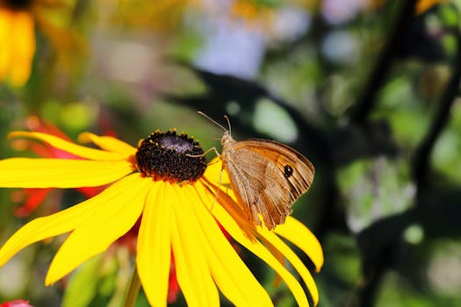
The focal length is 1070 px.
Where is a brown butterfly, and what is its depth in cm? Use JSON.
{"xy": [264, 176], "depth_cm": 26.2}
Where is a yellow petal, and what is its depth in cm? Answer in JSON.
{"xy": [70, 146], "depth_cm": 26.1}
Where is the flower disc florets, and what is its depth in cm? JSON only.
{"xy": [170, 157], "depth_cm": 25.3}
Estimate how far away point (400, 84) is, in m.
0.325
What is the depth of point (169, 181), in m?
0.252
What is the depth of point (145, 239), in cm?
22.4
